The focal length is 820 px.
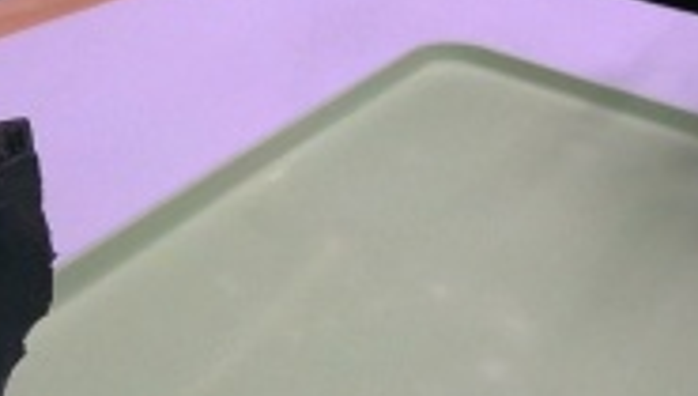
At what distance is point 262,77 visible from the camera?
1.530ft

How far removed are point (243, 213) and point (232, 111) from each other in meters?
0.096

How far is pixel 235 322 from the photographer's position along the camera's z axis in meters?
0.299

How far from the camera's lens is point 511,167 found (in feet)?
1.317

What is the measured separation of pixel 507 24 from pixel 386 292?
30.7 cm

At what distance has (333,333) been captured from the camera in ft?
0.977

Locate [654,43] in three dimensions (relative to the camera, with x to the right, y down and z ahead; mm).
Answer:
(211, -107, 552)

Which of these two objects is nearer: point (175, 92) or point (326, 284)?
point (326, 284)

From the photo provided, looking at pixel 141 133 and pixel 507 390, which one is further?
pixel 141 133

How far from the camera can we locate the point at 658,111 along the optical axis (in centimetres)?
44.3

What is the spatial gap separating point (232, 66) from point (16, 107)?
0.393ft

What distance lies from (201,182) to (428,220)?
0.098m

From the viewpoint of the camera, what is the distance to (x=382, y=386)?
0.279 m

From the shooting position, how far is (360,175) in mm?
384

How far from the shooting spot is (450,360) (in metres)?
0.292

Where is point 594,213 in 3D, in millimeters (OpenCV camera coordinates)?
(112, 6, 374)

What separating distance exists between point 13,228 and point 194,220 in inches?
10.23

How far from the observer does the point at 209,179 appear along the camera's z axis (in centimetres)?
35.4

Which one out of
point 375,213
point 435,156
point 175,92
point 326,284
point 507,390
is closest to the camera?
point 507,390

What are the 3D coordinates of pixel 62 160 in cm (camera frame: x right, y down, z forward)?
(-13.2, -1.8, 38.1)

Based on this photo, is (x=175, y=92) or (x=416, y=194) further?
(x=175, y=92)

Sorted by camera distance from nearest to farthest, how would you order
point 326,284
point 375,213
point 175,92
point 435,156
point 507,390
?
1. point 507,390
2. point 326,284
3. point 375,213
4. point 435,156
5. point 175,92

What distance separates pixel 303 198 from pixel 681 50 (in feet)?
1.046
